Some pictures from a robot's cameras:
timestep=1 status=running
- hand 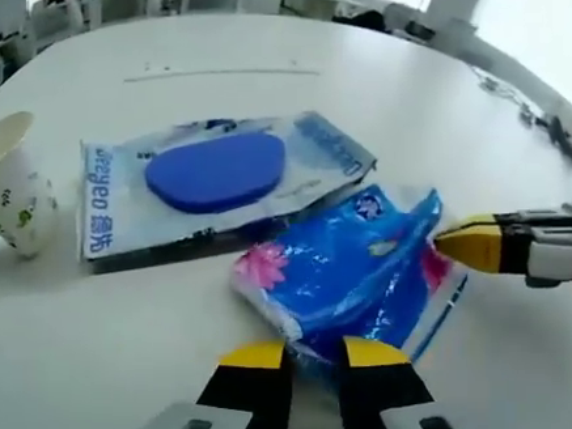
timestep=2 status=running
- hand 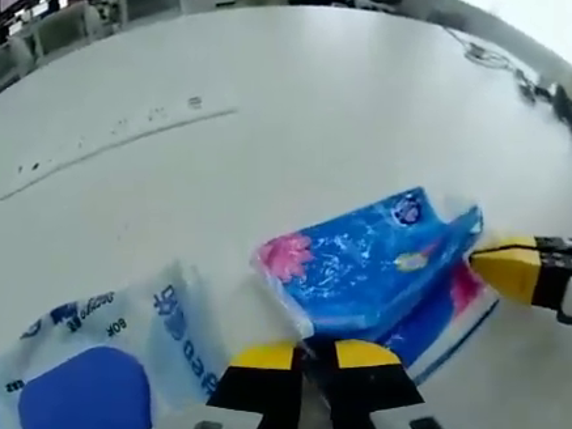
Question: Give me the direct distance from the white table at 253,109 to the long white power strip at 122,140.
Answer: Around 13.6 centimeters.

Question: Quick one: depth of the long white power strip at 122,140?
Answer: Around 23.3 centimeters.

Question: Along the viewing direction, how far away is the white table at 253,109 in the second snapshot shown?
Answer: Around 26.5 centimeters.

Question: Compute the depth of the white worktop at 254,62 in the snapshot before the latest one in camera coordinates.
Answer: Around 38.6 centimeters.

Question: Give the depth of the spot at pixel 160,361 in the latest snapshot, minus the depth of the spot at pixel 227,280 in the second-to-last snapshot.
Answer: -3.8 centimeters.

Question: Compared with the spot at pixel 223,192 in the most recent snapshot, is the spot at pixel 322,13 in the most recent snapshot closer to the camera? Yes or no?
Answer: No.

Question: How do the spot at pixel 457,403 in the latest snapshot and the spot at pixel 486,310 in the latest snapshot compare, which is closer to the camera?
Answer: The spot at pixel 457,403 in the latest snapshot.

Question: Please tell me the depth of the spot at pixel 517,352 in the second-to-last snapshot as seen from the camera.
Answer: Around 13.2 centimeters.

